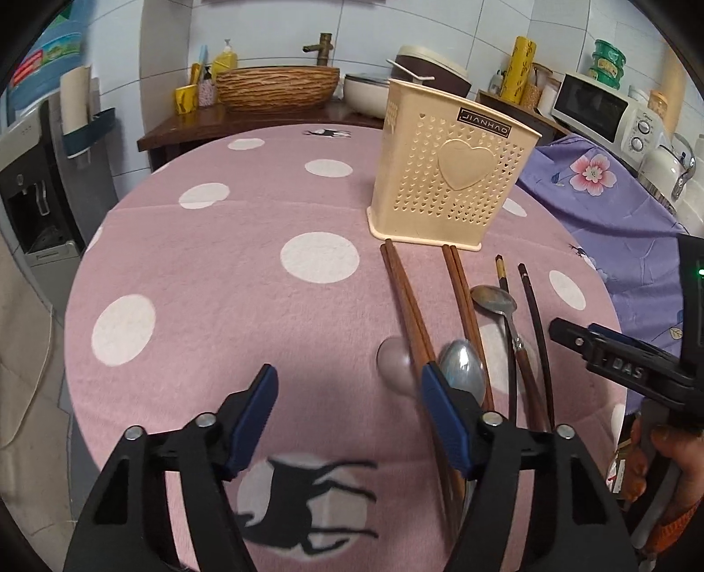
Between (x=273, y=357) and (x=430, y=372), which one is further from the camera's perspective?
(x=273, y=357)

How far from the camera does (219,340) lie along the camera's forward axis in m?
0.17

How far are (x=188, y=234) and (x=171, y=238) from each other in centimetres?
2.0

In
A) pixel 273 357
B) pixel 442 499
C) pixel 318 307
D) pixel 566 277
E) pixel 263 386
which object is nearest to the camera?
pixel 263 386

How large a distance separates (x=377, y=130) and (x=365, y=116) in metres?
0.16

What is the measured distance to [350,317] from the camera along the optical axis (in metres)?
0.20

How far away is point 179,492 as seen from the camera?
0.10 m

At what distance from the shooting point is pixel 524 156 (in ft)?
0.62

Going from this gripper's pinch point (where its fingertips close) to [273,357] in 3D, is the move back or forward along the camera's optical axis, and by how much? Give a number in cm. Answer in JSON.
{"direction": "forward", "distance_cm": 4.1}

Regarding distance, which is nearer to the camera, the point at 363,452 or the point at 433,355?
the point at 363,452

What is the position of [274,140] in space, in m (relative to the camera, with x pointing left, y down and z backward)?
(0.149, -0.300, -0.443)

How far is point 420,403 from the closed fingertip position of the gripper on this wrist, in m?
0.07

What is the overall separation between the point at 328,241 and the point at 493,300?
16.5 cm

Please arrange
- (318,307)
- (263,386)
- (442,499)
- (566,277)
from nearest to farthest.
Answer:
1. (263,386)
2. (442,499)
3. (318,307)
4. (566,277)

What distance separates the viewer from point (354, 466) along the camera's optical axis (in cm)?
13.3

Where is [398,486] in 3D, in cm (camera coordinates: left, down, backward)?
(-2.7, 11.0, -12.6)

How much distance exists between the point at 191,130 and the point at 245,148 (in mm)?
304

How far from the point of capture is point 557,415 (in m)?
0.16

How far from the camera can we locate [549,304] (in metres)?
0.25

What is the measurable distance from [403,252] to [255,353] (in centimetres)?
16.8

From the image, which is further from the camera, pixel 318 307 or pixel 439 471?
pixel 318 307

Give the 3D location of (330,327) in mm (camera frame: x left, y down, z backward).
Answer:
(15, 23, -193)

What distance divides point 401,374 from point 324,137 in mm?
487

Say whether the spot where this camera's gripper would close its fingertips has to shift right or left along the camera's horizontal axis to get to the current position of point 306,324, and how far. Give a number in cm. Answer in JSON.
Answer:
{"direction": "left", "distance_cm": 3.3}

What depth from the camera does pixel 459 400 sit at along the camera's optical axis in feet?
0.28

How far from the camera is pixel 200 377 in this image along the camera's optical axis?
0.15 meters

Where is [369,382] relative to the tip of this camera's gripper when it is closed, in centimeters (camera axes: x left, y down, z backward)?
(-1.2, 2.2, -3.9)
